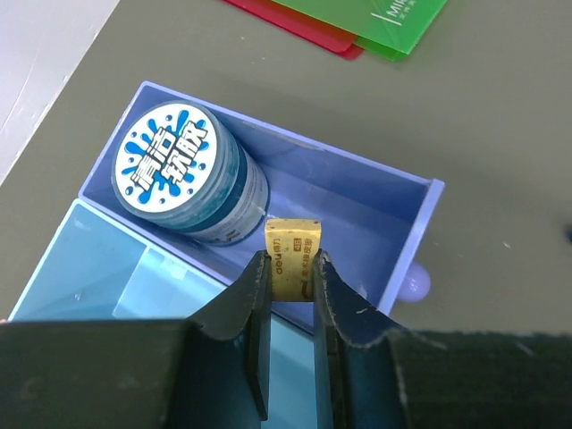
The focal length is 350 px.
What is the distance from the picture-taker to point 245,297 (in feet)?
0.310

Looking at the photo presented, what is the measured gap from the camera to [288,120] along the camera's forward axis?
9.58 inches

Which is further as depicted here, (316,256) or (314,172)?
(314,172)

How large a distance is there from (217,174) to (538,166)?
6.82 inches

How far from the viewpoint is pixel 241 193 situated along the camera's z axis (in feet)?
0.584

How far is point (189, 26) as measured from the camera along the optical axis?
291mm

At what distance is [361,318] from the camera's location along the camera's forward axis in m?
0.079

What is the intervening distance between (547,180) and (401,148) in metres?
0.079

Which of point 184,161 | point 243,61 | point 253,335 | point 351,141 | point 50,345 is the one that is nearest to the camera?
point 50,345

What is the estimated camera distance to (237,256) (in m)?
0.217

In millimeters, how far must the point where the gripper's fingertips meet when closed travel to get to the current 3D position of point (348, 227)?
69

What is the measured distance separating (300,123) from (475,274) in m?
0.143

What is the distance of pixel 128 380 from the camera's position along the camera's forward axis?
0.031 m

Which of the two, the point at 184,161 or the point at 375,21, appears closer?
the point at 184,161

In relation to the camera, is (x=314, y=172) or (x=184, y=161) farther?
(x=314, y=172)

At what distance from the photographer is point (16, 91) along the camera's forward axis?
293 millimetres

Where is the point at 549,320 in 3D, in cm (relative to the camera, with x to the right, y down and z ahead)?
(13.0, 5.3, 17.4)

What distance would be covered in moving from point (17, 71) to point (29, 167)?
0.265 feet

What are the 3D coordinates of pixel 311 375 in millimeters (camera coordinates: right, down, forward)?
(12, 91, 198)

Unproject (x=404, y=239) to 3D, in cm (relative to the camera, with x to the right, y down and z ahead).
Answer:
(6.4, 1.4, 19.7)

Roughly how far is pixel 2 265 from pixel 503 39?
413 millimetres

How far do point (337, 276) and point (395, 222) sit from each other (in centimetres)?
10.1

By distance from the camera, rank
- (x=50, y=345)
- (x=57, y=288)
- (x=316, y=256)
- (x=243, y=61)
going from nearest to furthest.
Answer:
(x=50, y=345) → (x=316, y=256) → (x=57, y=288) → (x=243, y=61)

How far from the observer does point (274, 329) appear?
0.209m

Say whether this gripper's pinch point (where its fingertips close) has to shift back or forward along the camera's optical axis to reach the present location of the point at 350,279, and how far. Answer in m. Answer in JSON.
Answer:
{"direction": "forward", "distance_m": 0.054}

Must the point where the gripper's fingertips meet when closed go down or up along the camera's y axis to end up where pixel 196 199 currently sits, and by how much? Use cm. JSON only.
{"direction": "up", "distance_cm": 2.6}

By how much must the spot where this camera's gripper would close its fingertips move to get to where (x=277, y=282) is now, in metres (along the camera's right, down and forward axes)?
(-0.006, 0.007, -0.012)
